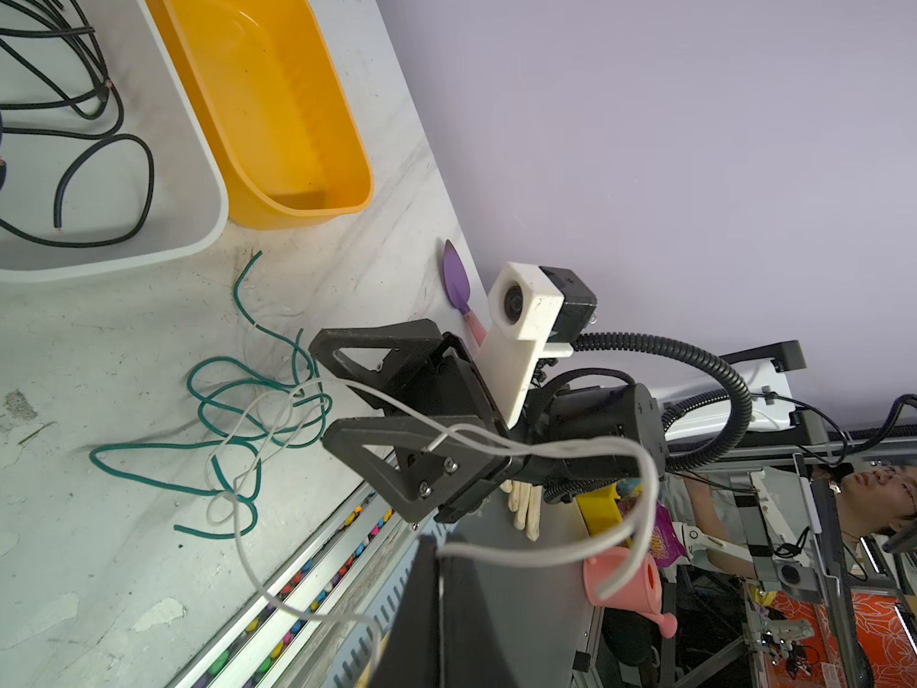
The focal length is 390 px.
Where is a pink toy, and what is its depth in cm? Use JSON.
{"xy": [640, 595], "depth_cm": 70.5}
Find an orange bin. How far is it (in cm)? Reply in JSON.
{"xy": [246, 49], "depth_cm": 40.4}
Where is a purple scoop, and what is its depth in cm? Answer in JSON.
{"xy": [457, 282], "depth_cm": 62.3}
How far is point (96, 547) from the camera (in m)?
0.24
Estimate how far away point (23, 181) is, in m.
0.24
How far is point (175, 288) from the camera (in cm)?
30.4
